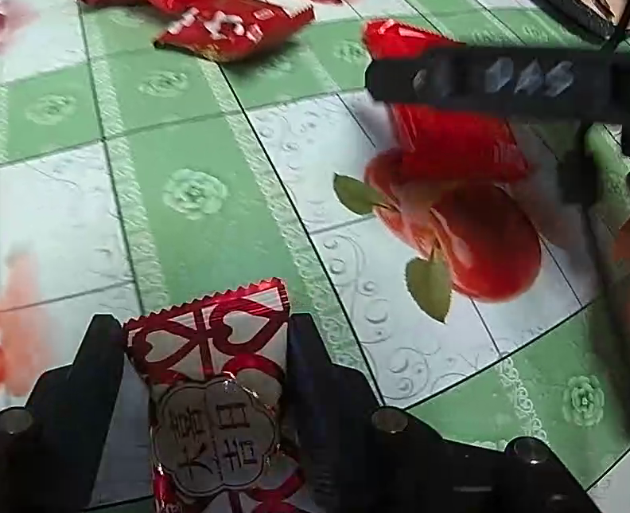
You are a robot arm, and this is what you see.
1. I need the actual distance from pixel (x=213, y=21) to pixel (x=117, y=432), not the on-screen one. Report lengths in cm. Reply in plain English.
The distance separating pixel (x=213, y=21) and pixel (x=117, y=432) is roughly 17.5cm.
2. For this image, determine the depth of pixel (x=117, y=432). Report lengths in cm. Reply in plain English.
Pixel (x=117, y=432) appears at a camera distance of 12.3cm.
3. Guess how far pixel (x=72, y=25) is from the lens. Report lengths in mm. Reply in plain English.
The range from the camera to pixel (x=72, y=25) is 222mm.
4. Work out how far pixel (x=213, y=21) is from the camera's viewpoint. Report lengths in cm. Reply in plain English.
Looking through the camera, pixel (x=213, y=21) is about 20.0cm away.
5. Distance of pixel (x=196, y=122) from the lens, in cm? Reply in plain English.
In this image, the depth of pixel (x=196, y=122) is roughly 19.4cm.
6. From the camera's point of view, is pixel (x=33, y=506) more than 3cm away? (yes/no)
yes
